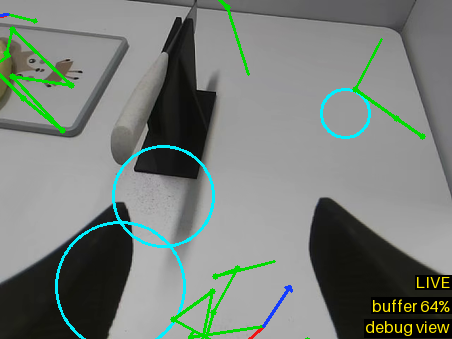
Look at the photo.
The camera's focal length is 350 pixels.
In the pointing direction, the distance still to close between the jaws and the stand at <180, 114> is 12 in.
